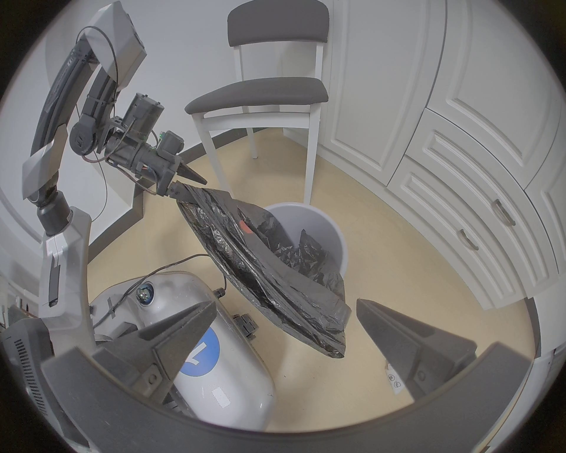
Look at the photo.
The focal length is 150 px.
The spot at column 355, row 172 sits deeper in the scene than the spot at column 320, row 361, by 35.4 cm.
The spot at column 331, row 144 sits deeper in the scene than the spot at column 166, row 237, by 9.8 cm.
The camera sees the spot at column 358, row 182 at a depth of 72.4 cm.
